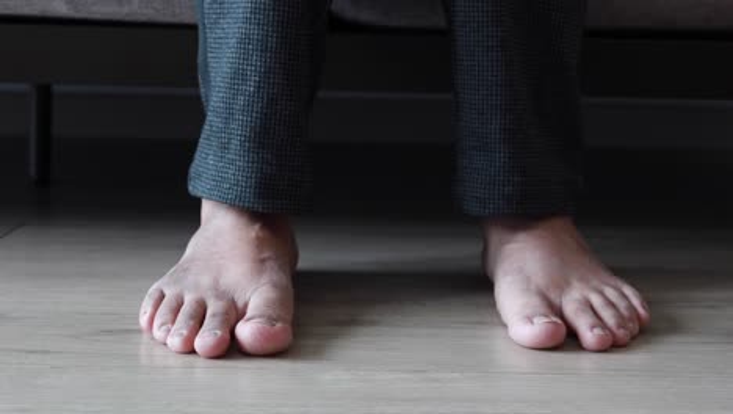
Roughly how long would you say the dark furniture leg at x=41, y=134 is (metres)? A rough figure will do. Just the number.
0.1
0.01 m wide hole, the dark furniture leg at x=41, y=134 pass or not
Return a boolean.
False
